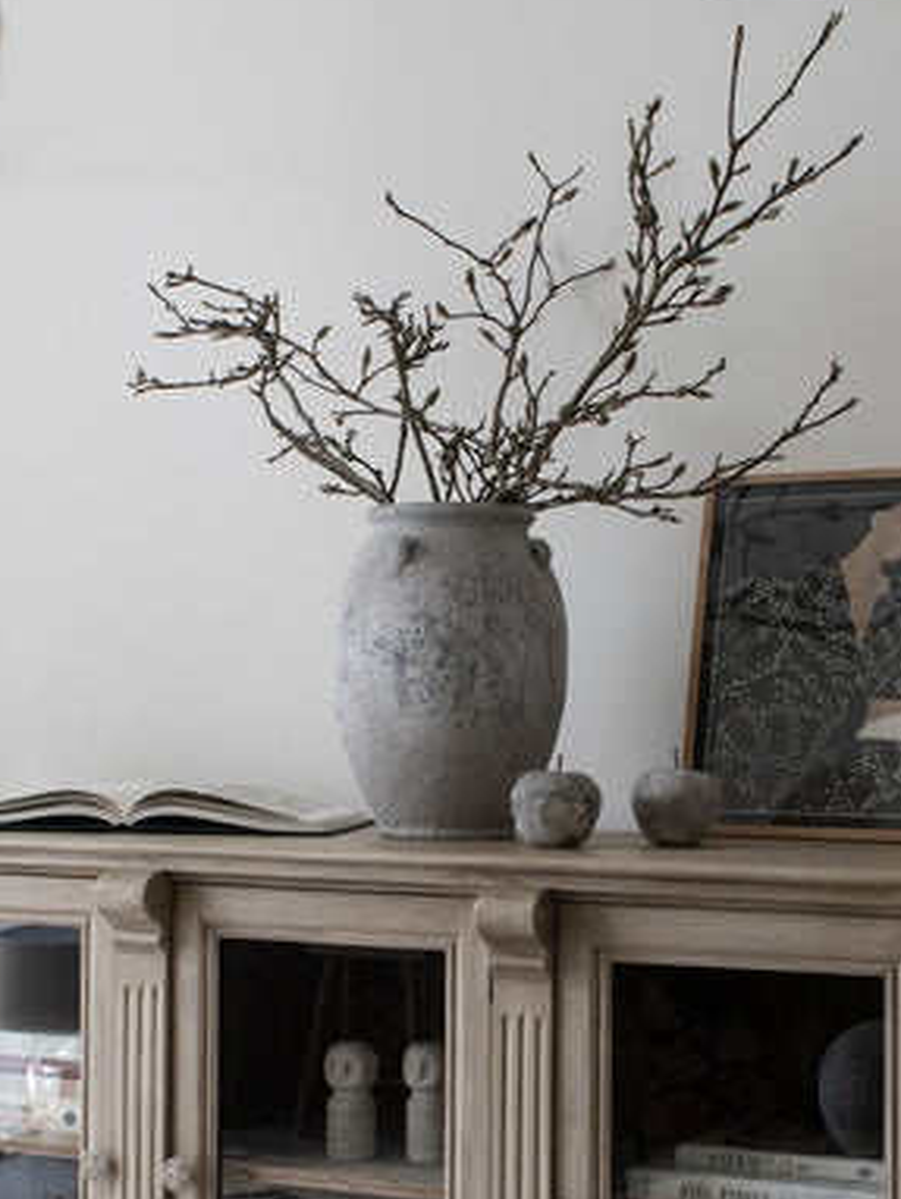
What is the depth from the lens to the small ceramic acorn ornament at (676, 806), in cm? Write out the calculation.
Edge pixels: (631, 806), (722, 806)
True size across the view ≈ 9.7 cm
Size in pixels = 722 - 631 = 91 px
Focal length ≈ 2050 px
Depth = focal length * true size / size in pixels = 2050 * 9.7 / 91 = 218.5 cm
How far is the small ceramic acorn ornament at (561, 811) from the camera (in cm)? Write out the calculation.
Edge pixels: (510, 806), (601, 806)
True size across the view ≈ 9.6 cm
Size in pixels = 601 - 510 = 91 px
Depth = focal length * true size / size in pixels = 2050 * 9.6 / 91 = 216.3 cm
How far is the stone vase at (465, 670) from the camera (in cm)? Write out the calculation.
Edge pixels: (451, 503), (451, 839)
True size across the view ≈ 37.6 cm
Size in pixels = 839 - 503 = 336 px
Depth = focal length * true size / size in pixels = 2050 * 37.6 / 336 = 229.4 cm
